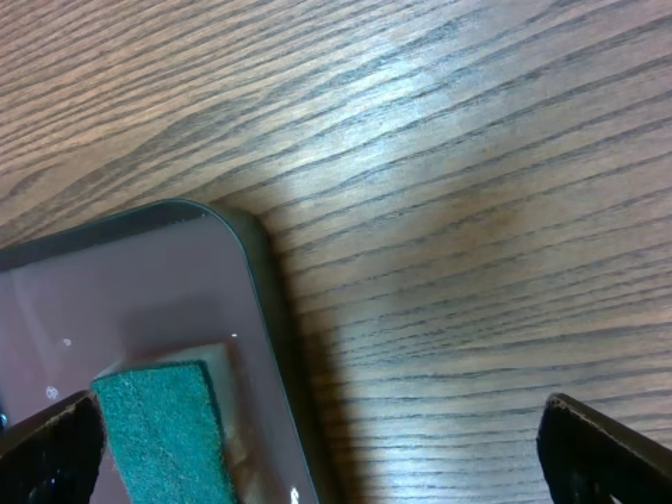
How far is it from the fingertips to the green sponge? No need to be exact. 11 centimetres
